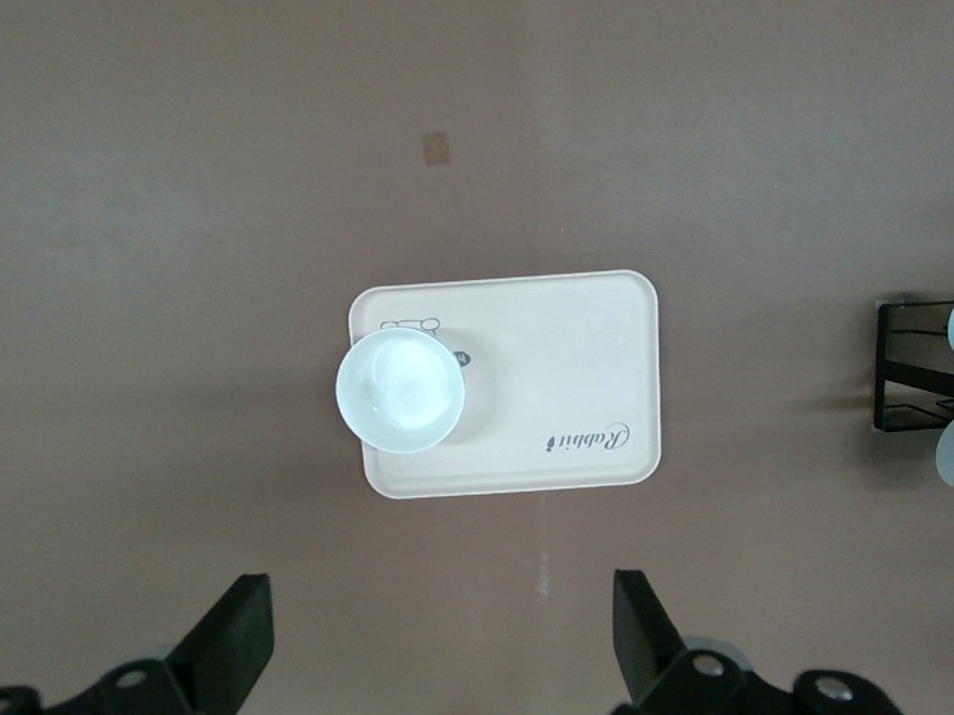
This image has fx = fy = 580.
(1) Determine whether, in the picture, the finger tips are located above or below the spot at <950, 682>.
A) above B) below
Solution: A)
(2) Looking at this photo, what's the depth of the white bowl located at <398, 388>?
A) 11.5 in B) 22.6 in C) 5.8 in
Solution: B)
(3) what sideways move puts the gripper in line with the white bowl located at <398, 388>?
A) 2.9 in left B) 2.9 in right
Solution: A)
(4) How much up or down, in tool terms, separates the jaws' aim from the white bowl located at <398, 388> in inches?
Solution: 0.1 in up.
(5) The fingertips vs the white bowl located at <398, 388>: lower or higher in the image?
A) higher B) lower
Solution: B)
